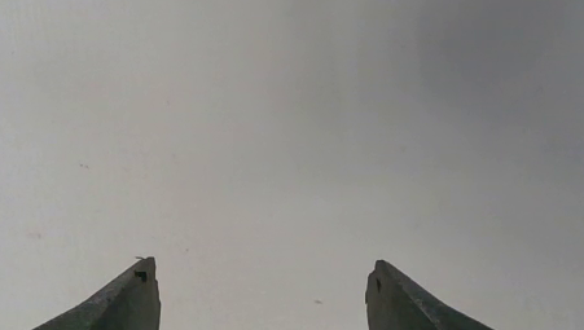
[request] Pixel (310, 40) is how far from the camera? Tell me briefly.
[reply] Looks like 21.8 cm.
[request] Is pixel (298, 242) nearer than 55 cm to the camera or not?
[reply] Yes
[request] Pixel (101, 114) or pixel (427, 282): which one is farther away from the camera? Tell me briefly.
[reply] The more distant is pixel (101, 114).
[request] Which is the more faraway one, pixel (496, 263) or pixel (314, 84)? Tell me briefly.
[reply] Pixel (314, 84) is further away.
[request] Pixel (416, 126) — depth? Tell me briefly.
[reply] Roughly 20.0 cm from the viewpoint.
